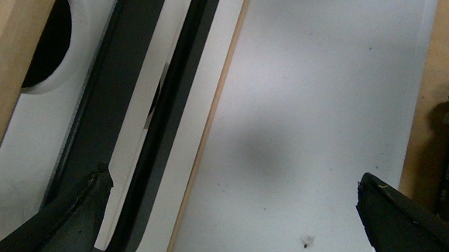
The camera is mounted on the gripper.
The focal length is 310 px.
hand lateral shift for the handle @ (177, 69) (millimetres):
left: 18
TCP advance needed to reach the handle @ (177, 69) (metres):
0.037
